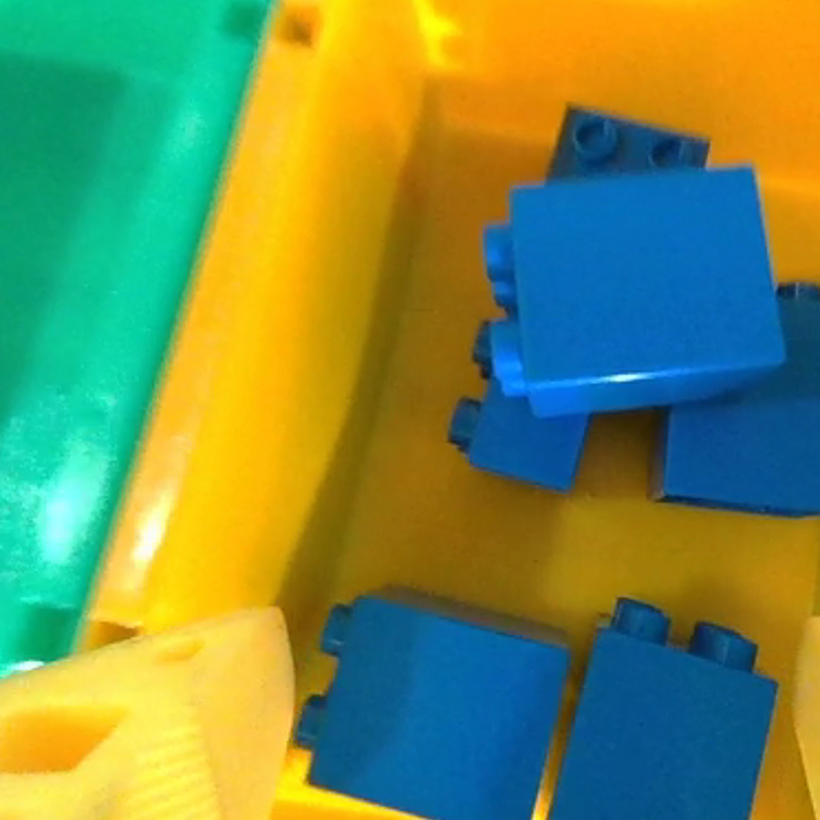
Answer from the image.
Question: Would the green bin seen at column 12, row 230 be close enough for the gripper if its fingertips can move just 400 mm?
Answer: Yes

Question: Is the yellow bin seen at column 364, row 208 currently left of the gripper?
Answer: Yes

Question: Would the fingertips go beyond being level with the yellow bin seen at column 364, row 208 if the gripper moved 50 mm the way it points?
Answer: No

Question: For the gripper to reach the yellow bin seen at column 364, row 208, is the correct image-space direction down or up?
Answer: Up

